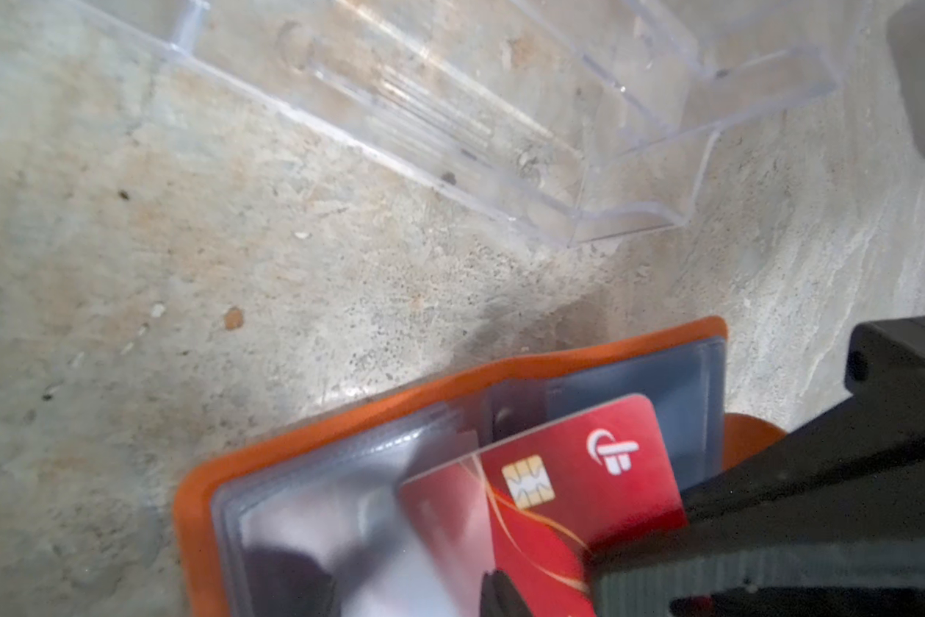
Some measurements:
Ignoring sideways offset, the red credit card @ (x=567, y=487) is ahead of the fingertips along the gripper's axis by 2.2 centimetres.
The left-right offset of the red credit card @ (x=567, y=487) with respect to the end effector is 3.8 centimetres right.
